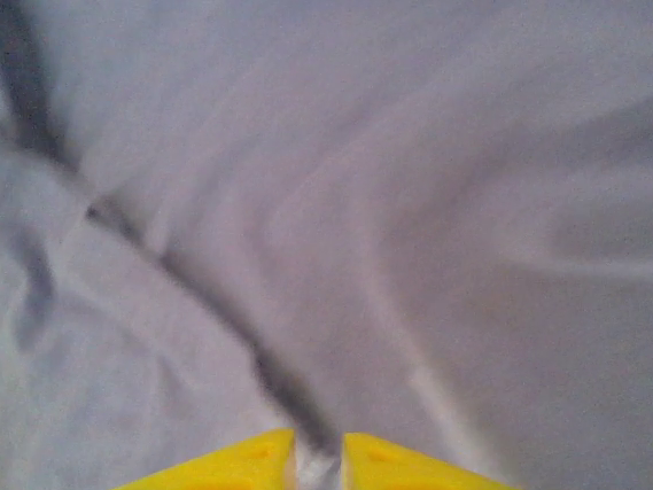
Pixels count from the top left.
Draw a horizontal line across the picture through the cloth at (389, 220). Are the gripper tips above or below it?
The gripper tips appear below the cloth at (389, 220) in the picture.
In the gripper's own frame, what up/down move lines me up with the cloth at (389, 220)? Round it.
It's 4 centimeters up.
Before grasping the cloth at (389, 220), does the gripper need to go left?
No
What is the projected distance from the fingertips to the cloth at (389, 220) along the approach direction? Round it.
4 centimeters more.
